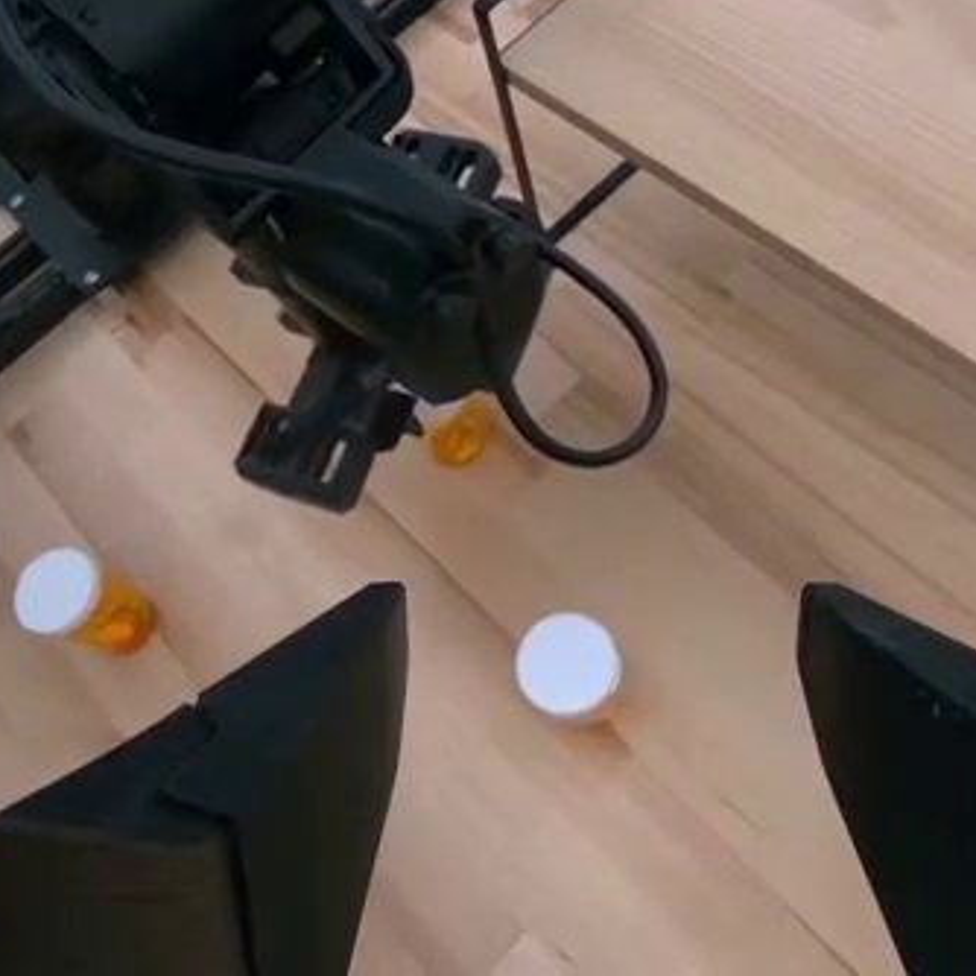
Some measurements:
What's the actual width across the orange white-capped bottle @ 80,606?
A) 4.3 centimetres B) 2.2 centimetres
A)
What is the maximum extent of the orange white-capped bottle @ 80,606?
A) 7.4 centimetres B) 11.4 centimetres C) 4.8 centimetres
A)
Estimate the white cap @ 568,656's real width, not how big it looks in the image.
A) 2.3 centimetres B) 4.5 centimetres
B)
